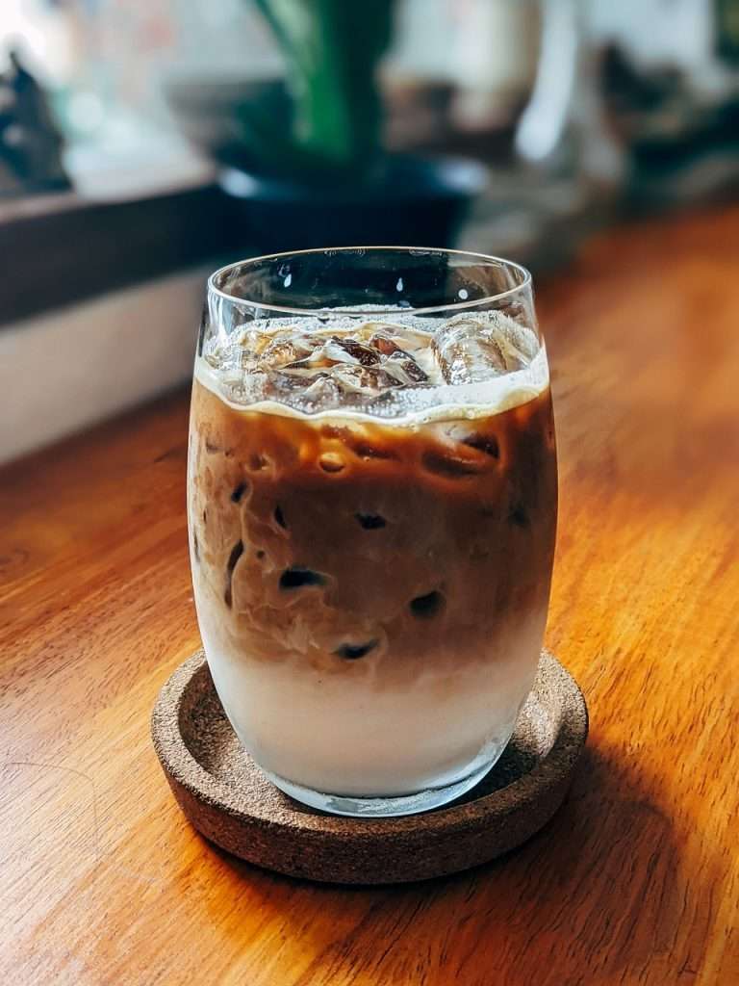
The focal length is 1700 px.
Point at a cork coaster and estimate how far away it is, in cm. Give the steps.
Pixel: (356, 840)
Endpoints: (172, 790), (563, 792)
Span in pixels = √((563 − 172)² + (792 − 790)²) = 391 px
Real span ≈ 8.7 cm
Distance from the camera = focal length × real span / span in pixels = 1700 × 8.7 / 391 = 37.8 cm
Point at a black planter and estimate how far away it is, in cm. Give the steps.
Pixel: (359, 206)
Endpoints: (239, 214), (481, 191)
Span in pixels = √((481 − 239)² + (214 − 191)²) = 243 px
Real span ≈ 11.3 cm
Distance from the camera = focal length × real span / span in pixels = 1700 × 11.3 / 243 = 79.1 cm
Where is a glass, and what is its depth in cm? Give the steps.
Pixel: (372, 516)
Endpoints: (372, 247), (376, 816)
Span in pixels = √((376 − 372)² + (816 − 247)²) = 569 px
Real span ≈ 12.3 cm
Distance from the camera = focal length × real span / span in pixels = 1700 × 12.3 / 569 = 36.7 cm
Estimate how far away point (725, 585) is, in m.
0.506
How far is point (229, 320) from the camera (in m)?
0.372
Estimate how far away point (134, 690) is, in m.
0.445
